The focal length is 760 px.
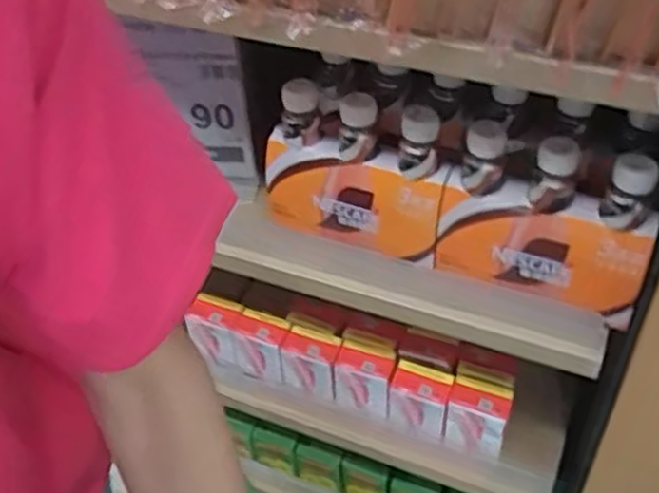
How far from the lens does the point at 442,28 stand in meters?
0.518

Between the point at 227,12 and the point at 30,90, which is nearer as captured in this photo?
the point at 30,90

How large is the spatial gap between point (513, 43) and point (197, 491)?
0.348 meters

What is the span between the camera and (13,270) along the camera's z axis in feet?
1.095

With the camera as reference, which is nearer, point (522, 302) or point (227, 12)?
point (227, 12)

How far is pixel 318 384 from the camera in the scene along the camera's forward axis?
890 mm

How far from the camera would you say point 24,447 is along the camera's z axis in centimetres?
52.4

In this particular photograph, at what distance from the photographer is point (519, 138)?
2.279 feet

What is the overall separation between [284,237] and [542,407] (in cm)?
36.9

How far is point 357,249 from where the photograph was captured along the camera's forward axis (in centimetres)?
72.9

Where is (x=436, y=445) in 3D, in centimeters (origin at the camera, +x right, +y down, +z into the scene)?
(12.2, 22.4, 86.1)

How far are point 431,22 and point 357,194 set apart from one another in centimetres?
21.8

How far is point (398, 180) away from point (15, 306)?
390mm

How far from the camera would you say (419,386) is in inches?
32.81

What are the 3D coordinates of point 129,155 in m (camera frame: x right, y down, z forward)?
(-0.090, -0.042, 0.343)

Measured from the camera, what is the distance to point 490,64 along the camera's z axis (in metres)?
0.517

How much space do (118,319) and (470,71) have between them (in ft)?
0.969

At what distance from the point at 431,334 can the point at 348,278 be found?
19.6cm

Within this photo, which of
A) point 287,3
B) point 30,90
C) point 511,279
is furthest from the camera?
point 511,279

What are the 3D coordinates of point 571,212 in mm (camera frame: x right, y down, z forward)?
(201, -29, 628)

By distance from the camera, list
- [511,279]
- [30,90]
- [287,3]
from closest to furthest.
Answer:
[30,90] < [287,3] < [511,279]

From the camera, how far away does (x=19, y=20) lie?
0.851 ft

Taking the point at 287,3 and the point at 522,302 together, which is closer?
the point at 287,3
